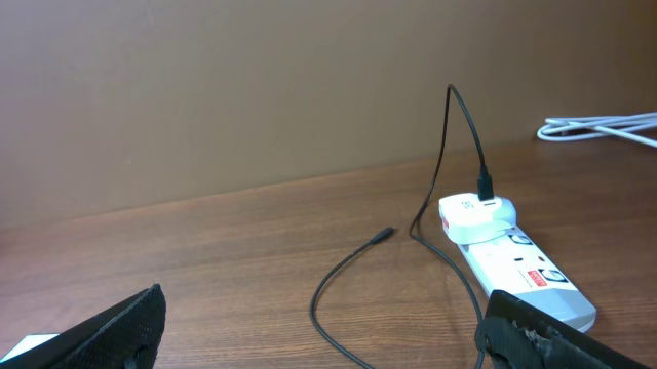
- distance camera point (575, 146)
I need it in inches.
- Approx. 21.1in.
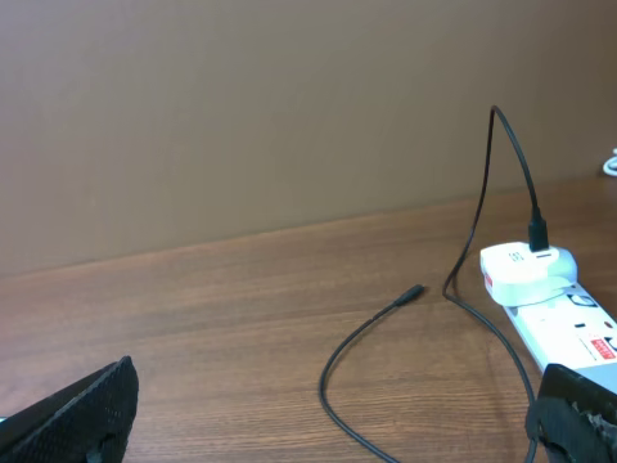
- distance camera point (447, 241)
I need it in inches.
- Approx. 19.7in.
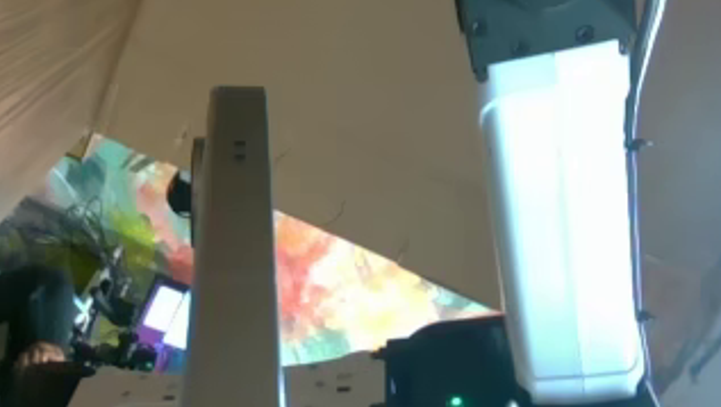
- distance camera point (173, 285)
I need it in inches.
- Approx. 95.0in.
